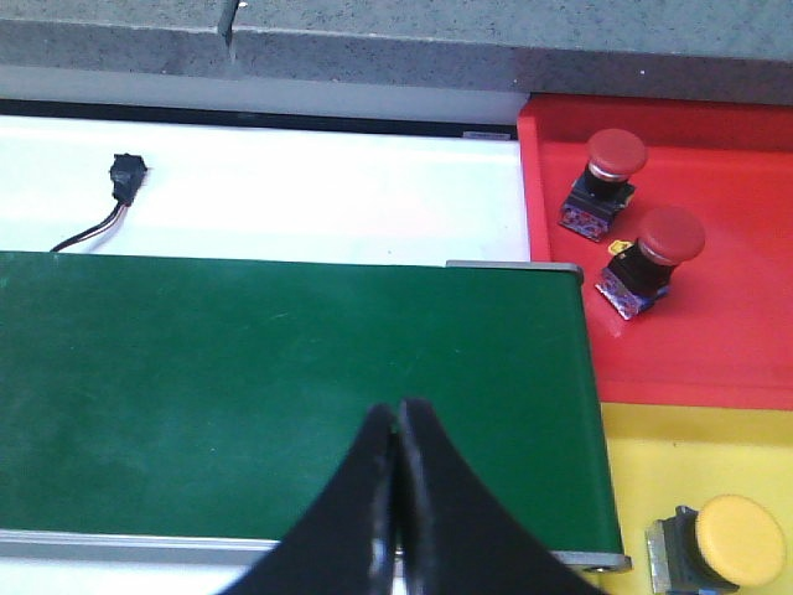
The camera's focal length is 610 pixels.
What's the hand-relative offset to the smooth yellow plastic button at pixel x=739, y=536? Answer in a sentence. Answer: The move is 0.145 m to the right, 0.124 m down and 0.113 m forward.
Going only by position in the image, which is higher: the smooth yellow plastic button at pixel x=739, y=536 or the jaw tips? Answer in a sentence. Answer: The jaw tips are higher in the image.
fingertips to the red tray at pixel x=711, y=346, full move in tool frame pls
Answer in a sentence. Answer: In the end effector's own frame, reaching the red tray at pixel x=711, y=346 takes a move of 0.201 m to the right, 0.107 m down and 0.261 m forward.
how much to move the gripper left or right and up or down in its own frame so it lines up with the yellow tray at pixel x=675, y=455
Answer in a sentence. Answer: The sideways and vertical offset from the gripper's axis to the yellow tray at pixel x=675, y=455 is 0.161 m to the right and 0.150 m down.
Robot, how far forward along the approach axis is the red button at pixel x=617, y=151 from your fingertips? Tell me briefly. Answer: The red button at pixel x=617, y=151: 0.292 m.
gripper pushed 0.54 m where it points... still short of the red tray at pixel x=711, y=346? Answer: no
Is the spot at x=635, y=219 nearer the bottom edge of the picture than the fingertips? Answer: No.
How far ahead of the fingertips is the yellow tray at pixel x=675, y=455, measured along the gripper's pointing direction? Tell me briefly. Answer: About 0.206 m, forward only.
